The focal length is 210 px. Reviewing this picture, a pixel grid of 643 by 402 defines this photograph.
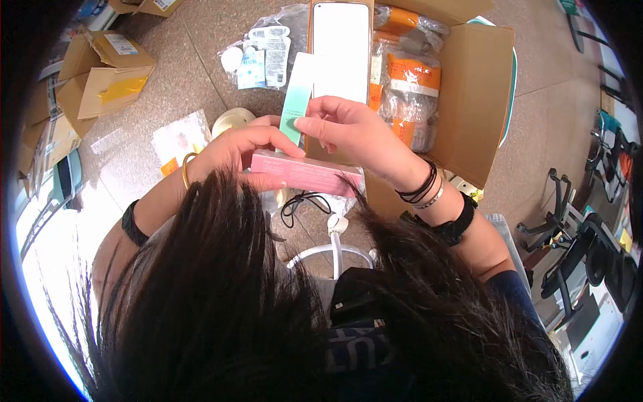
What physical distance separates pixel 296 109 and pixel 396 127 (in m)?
0.230

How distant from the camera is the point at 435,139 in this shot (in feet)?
1.151

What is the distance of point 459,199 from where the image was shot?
0.664 ft

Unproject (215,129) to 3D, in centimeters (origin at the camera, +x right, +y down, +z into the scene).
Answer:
(-23.6, -13.9, 35.3)

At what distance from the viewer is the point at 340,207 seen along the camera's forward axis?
0.551m

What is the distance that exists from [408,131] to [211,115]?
0.425 m

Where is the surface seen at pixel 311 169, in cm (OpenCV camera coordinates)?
(-1.9, -2.7, 19.0)

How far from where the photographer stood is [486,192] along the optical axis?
26.00 inches

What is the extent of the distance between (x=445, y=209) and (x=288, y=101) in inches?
7.81

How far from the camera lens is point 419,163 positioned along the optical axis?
0.189m

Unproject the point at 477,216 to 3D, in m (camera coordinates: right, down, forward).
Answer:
(0.171, 0.022, 0.199)

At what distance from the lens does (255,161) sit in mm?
180

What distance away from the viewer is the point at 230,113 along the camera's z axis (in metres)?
0.351

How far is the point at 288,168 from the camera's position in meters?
0.187

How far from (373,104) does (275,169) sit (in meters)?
0.225

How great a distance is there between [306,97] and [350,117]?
0.047m

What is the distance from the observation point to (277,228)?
1.920 feet
